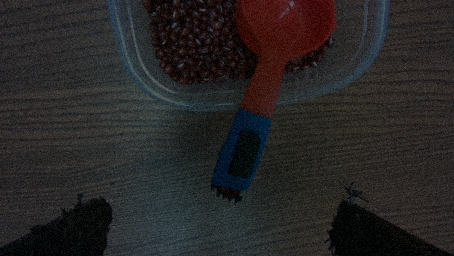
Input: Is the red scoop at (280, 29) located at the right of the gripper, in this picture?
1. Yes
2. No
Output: 1
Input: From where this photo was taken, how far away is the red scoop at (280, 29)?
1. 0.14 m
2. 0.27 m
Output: 1
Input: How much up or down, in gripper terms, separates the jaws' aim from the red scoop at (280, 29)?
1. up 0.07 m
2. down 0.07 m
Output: 1
